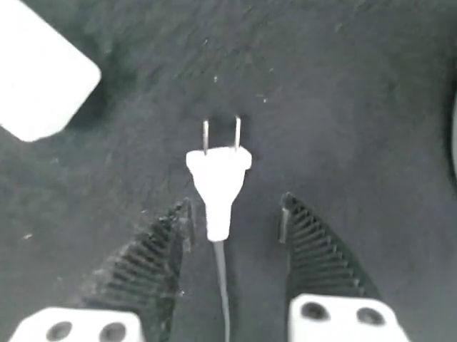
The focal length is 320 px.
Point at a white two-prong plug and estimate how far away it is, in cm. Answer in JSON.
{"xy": [218, 169], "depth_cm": 12.6}
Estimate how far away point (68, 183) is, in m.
0.127
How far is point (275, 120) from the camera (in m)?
0.132
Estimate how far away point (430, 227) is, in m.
0.165
